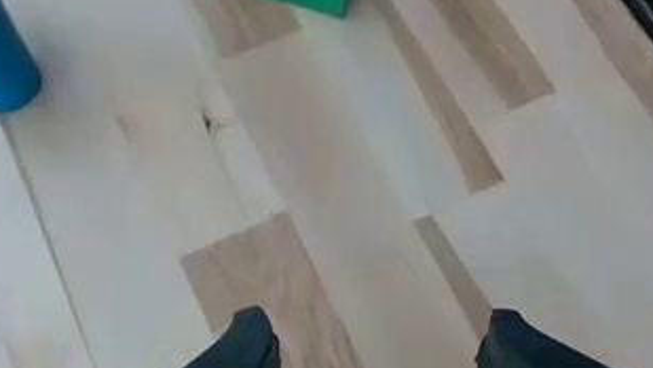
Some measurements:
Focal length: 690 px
Query: Depth of the point at x=225, y=51 from the viewer?
(1) 13.8 cm (2) 29.8 cm (3) 6.4 cm (4) 64.3 cm
Result: (2) 29.8 cm
Query: How far is the point at x=596, y=276 from me, looking through this camera?
(1) 175.1 cm (2) 27.0 cm (3) 50.3 cm (4) 93.9 cm
Result: (2) 27.0 cm
Query: Does the point at x=584, y=195 sit beyond the 47 cm mark from the camera?
(1) No (2) Yes
Result: (1) No
